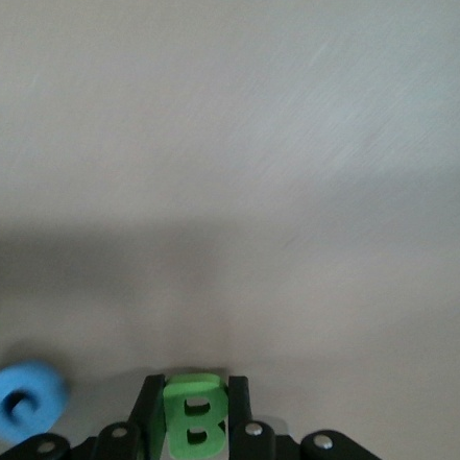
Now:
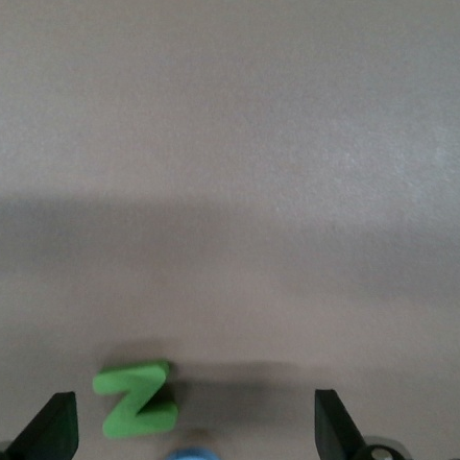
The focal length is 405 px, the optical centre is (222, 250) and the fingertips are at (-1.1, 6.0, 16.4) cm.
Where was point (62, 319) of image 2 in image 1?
out of view
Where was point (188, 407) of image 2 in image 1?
[3, 317]
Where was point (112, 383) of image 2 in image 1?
out of view
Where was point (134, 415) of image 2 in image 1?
out of view
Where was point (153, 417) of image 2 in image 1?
out of view
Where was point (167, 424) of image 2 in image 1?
out of view
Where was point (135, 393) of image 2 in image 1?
out of view
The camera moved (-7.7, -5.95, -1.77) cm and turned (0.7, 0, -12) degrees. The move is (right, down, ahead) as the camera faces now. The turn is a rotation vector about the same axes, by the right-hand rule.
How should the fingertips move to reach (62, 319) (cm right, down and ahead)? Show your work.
Match in image 1: out of view, so can't triangulate
Estimated depth ≈ 17.4 cm
Right of the camera = (x − centre x) × depth ÷ focal length = (62 − 222) × 17.4 ÷ 405 = -6.9 cm
Down from the camera = (y − centre y) × depth ÷ focal length = (319 − 250) × 17.4 ÷ 405 = 3.0 cm
From the fingertips = (right, down, depth) − fingertips = (-6.9, 3.0, 17.4) − (-1.1, 6.0, 16.4) = (-5.8, -3.0, 1.0) cm
Would the fingertips close on that exact spot? no
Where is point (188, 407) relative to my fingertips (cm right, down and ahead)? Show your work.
Match in image 1: (3, 317)
Lens distortion: small
Without the rotation = (3, 317) rotated by (-0.7, 0, 12) degrees = (-7, 275)
Parallax in x = -7 − 188 = -195 px
Pixels from centre = -7 − 222 = -229 px
Depth = (focal length × move right − pixels from centre × move ahead) ÷ parallax = (405 × (-7.7) − (-229) × (-1.77)) ÷ (-195) = (-3118.5 − 405.33) ÷ (-195) = -3523.83 ÷ (-195) = 18.1 cm
Right of the camera = (x − centre x) × depth ÷ focal length = (188 − 222) × 18.1 ÷ 405 = -1.5 cm
Down from the camera = (y − centre y) × depth ÷ focal length = (407 − 250) × 18.1 ÷ 405 = 7.0 cm
From the fingertips = (right, down, depth) − fingertips = (-1.5, 7.0, 18.1) − (-1.1, 6.0, 16.4) = (-0.4, 1.0, 1.7) cm
Would the fingertips close on that exact spot? no
